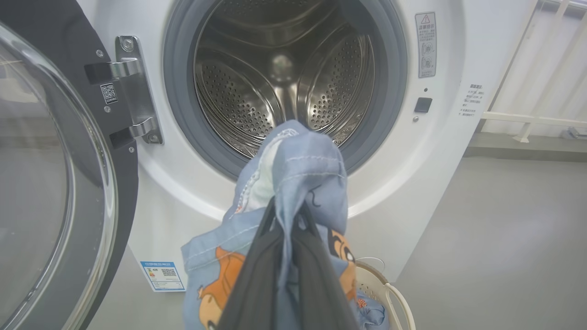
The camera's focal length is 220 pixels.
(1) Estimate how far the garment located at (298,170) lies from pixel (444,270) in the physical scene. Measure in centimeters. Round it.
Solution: about 75 centimeters
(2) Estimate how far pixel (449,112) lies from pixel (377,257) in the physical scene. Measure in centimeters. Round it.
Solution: about 33 centimeters
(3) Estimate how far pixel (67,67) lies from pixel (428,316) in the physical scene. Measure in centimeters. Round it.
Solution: about 77 centimeters
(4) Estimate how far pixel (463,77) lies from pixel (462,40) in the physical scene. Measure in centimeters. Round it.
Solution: about 5 centimeters
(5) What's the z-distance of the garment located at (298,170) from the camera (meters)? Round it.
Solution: about 0.09 meters
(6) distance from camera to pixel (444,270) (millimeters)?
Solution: about 636 millimeters
